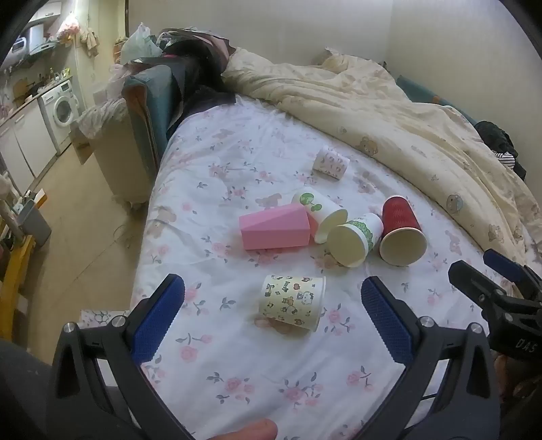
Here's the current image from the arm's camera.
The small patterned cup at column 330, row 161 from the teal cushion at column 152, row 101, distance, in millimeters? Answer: 437 mm
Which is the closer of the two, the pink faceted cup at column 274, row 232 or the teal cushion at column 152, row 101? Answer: the pink faceted cup
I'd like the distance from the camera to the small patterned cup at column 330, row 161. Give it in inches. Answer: 17.3 in
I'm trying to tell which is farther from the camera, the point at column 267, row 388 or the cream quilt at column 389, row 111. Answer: the cream quilt at column 389, row 111
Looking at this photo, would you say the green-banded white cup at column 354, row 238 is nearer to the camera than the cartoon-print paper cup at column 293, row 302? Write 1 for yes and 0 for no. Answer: 0
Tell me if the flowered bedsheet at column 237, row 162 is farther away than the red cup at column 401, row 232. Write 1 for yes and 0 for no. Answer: 1
